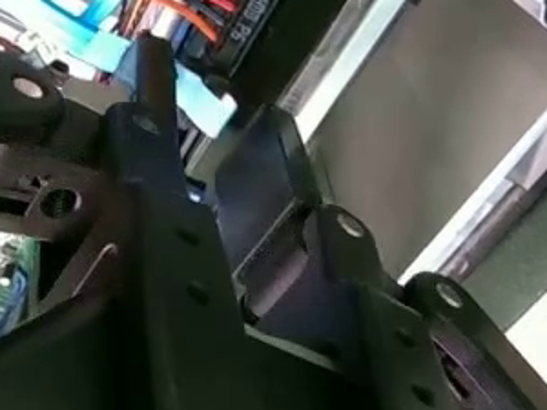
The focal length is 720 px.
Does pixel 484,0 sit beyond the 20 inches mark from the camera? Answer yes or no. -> No
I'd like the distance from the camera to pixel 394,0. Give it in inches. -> About 6.1 inches
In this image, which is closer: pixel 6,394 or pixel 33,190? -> Pixel 6,394
